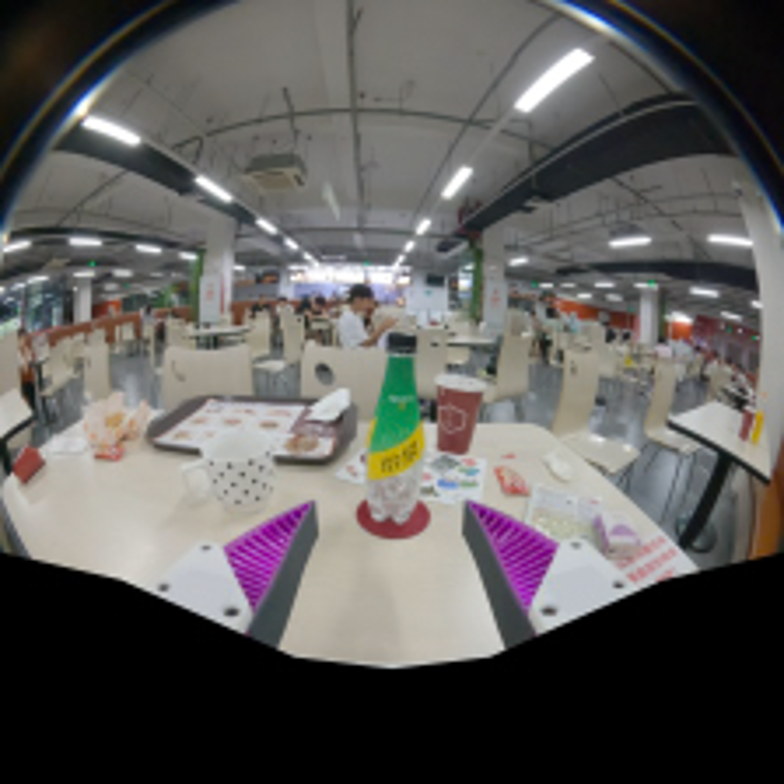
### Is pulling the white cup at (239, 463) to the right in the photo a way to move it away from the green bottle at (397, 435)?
No

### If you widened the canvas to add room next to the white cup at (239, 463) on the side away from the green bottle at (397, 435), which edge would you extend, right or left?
Left

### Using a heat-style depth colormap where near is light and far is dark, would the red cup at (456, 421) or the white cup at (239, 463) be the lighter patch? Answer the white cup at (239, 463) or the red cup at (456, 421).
The white cup

